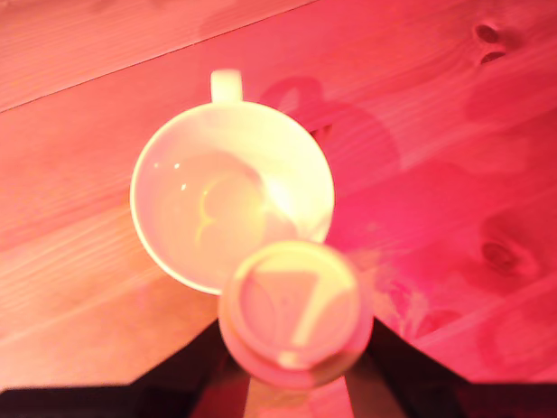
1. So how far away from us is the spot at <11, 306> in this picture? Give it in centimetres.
23.1 centimetres or so.
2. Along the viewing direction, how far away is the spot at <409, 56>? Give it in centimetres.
That's 28.0 centimetres.
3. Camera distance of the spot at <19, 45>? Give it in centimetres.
I'd estimate 26.3 centimetres.
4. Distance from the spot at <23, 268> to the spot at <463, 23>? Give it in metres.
Approximately 0.325 metres.
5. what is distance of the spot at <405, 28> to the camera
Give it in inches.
About 11.2 inches from the camera.
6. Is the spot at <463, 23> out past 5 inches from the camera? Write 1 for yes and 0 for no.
1
